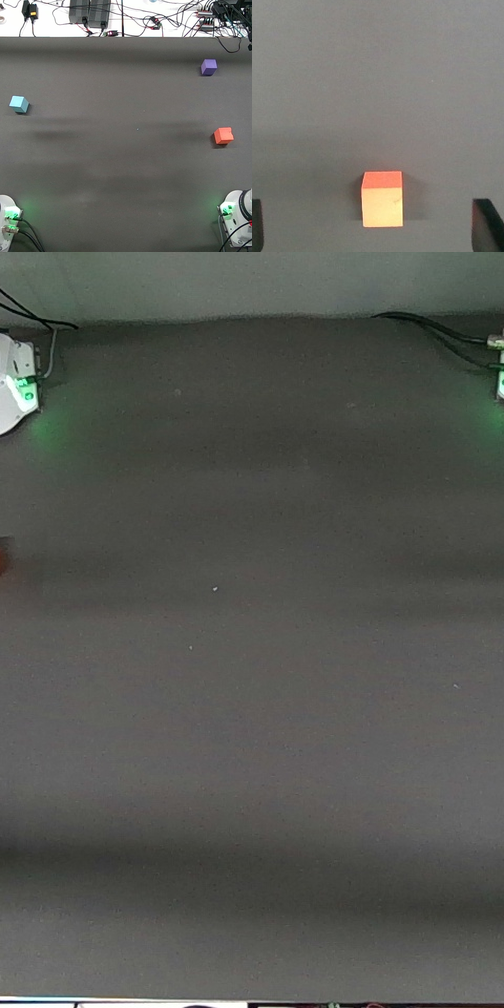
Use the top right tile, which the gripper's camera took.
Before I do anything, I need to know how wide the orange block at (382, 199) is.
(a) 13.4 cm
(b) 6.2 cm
b
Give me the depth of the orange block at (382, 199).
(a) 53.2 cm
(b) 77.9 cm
a
